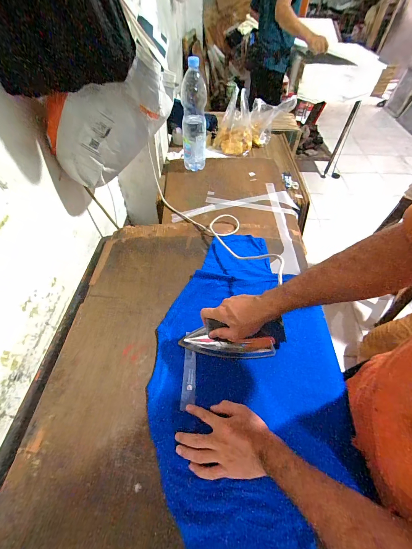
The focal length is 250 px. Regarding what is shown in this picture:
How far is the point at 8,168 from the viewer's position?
466 mm

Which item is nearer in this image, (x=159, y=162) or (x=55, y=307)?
(x=55, y=307)

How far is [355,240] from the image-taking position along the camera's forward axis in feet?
7.204

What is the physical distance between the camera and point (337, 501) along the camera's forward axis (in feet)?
0.912

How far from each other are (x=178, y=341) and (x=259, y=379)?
0.636 feet

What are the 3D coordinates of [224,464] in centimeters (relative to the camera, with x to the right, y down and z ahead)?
(3.0, 31.2, 39.2)

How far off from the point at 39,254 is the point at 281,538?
70.0 centimetres

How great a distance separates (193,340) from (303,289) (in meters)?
0.273

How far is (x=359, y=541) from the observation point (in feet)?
0.764

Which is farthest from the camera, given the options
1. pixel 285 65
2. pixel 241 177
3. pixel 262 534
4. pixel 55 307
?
pixel 285 65

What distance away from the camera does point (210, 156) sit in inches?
43.65

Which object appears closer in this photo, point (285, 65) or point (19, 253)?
point (19, 253)

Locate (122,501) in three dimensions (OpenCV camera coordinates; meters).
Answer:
(-0.135, 0.368, 0.381)

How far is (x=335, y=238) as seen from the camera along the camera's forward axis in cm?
219.7

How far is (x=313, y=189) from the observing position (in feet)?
8.199

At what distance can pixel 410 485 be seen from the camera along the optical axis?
0.258 m

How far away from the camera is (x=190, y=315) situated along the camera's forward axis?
0.606 meters

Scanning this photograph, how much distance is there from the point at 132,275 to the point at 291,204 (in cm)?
62.4

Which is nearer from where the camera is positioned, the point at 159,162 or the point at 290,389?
the point at 290,389

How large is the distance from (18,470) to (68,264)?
459 millimetres

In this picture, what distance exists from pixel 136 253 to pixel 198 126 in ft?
1.776

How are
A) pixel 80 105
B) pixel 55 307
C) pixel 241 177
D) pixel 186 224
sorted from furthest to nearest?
pixel 241 177 > pixel 186 224 > pixel 55 307 > pixel 80 105

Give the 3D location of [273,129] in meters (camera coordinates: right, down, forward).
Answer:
(0.342, -0.737, 1.297)
